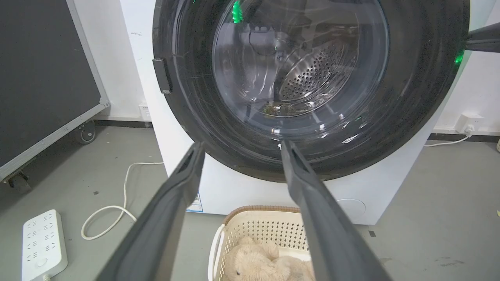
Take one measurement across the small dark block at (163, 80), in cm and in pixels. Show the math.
Actual span: about 6.2 cm
Endpoints: (157, 58), (168, 94)
Span in the image = sqrt((168 - 157)^2 + (94 - 58)^2) = 38 px
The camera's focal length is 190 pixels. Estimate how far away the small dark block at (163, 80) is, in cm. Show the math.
Distance = focal length * actual span / span in the image = 190 * 6.2 / 38 = 31.0 cm
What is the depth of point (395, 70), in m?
0.316
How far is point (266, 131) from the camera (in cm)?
43.5
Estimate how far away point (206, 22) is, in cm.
31.9
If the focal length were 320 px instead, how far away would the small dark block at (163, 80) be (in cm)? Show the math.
Distance = focal length * actual span / span in the image = 320 * 6.2 / 38 = 52.2 cm
